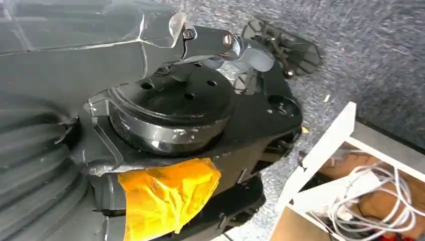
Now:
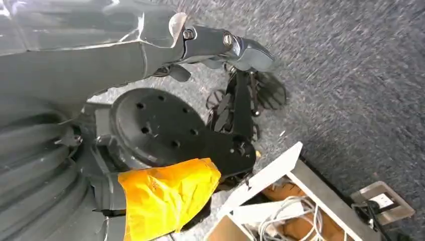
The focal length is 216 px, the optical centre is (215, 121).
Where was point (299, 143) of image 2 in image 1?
[351, 103]
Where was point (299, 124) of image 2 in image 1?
[345, 82]
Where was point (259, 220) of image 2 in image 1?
[326, 203]
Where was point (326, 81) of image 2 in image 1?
[366, 18]
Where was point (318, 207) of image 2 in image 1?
[398, 171]
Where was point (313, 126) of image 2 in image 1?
[364, 78]
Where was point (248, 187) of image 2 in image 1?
[303, 168]
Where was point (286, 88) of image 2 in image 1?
[317, 45]
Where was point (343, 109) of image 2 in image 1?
[398, 45]
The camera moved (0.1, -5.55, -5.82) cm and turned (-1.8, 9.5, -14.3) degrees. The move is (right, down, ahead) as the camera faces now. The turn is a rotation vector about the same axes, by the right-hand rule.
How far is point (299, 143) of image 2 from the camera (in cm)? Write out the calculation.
Match in image 1: (351, 103)
Lens distortion: small
Corrected for the turn = (351, 103) rotated by (1.8, -9.5, 14.3) degrees = (307, 125)
Disparity in y = 125 - 143 = -18 px
Pixels from centre = 125 - 121 = 4 px
Depth = (focal length × move down - pixels from centre × move ahead) / disparity = (216 × (-5.55) - 4 × (-5.82)) / (-18) = (-1198.8 - (-23.28)) / (-18) = -1175.52 / (-18) = 65.3 cm
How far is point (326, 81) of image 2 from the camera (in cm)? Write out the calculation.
Match in image 1: (366, 18)
Lens distortion: small
Corrected for the turn = (366, 18) rotated by (1.8, -9.5, 14.3) degrees = (338, 53)
Disparity in y = 53 - 81 = -28 px
Pixels from centre = 53 - 121 = -68 px
Depth = (focal length × move down - pixels from centre × move ahead) / disparity = (216 × (-5.55) - (-68) × (-5.82)) / (-28) = (-1198.8 - 395.76) / (-28) = -1594.56 / (-28) = 56.9 cm
